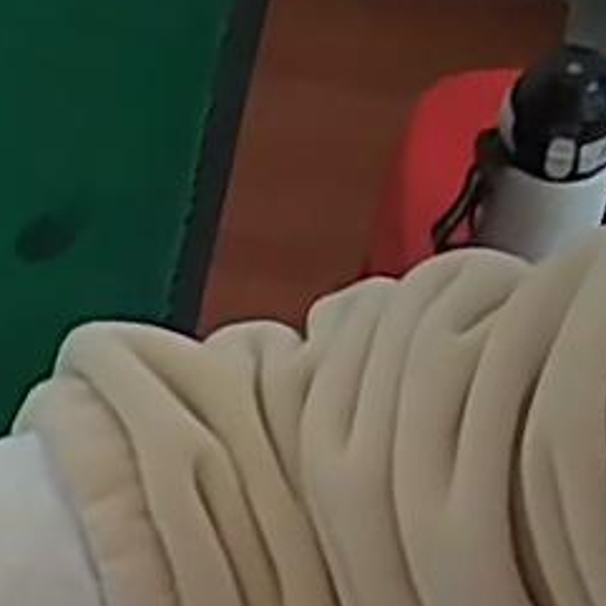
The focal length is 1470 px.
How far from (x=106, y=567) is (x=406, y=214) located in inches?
32.06

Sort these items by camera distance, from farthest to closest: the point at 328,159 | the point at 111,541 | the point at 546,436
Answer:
the point at 328,159
the point at 111,541
the point at 546,436

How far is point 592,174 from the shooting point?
0.82 meters

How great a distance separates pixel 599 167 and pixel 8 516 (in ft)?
1.64

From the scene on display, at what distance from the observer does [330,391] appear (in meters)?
0.40

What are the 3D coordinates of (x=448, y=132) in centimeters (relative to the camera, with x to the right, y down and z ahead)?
(10.8, -12.6, 109.9)

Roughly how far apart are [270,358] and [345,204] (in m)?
1.17

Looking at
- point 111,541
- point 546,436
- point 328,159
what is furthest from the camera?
point 328,159

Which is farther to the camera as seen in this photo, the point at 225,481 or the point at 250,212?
the point at 250,212

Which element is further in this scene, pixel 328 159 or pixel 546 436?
pixel 328 159

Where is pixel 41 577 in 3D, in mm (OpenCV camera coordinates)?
(-71, 74, 396)

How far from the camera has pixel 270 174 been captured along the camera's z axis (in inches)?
62.55

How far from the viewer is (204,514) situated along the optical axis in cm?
40.2

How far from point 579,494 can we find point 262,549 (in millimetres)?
103

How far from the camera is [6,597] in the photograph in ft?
1.29

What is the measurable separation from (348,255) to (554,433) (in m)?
1.28

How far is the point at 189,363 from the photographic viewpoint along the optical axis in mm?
427

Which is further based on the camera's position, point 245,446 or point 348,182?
point 348,182

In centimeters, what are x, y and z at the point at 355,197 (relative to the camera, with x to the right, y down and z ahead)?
(5.7, -11.3, 159.5)

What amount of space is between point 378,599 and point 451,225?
522 millimetres

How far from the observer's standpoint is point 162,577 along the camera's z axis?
1.324 ft

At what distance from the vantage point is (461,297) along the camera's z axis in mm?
401

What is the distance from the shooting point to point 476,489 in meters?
0.36
